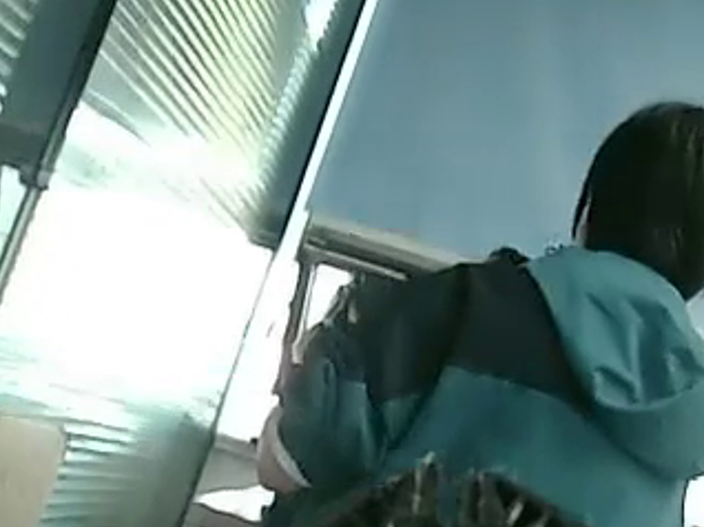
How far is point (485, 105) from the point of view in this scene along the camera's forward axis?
74.57 inches

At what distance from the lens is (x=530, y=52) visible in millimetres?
1897

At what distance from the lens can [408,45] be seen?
1.929m

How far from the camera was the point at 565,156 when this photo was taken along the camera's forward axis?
1.862 metres

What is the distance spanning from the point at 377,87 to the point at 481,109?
20.0 centimetres

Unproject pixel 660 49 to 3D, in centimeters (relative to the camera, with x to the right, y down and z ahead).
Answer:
(58.6, -41.0, 187.1)

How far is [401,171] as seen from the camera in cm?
190.0

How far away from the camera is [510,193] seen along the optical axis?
1.864 m

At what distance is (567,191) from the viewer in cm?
184.9

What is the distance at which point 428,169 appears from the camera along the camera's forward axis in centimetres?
189.1

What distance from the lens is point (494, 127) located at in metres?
1.885

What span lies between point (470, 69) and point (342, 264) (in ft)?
1.455

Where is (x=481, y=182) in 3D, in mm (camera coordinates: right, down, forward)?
(242, -153, 1873)

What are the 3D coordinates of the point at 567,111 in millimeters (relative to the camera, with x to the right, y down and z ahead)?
(407, -289, 1875)

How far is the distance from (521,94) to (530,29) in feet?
0.407
